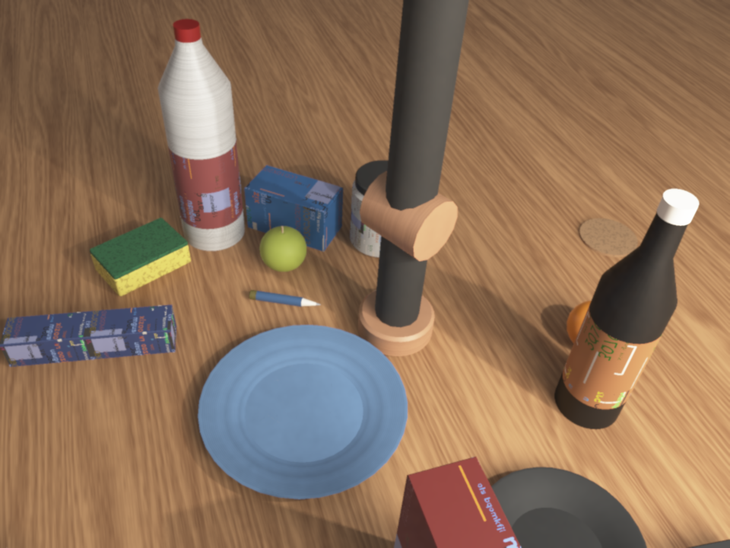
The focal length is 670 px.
Is it the plate at (303, 412) or the coaster at (607, 237) that's closer to the camera?

plate

Which one is closer up, point (517, 343) or point (340, 164)?

point (517, 343)

Depth ordering question: the sponge at (140, 256) in front of point (603, 31) relative to the camera? True or false?

True.

Which of point (351, 280) and the box at (89, 335) is at the greater distance from the camera?

point (351, 280)

Hey, which is nearer the camera, point (579, 215) or point (186, 195)?

point (186, 195)

depth from camera for point (370, 374)
Report lengths in cm. Roughly is fine. Number only.

80

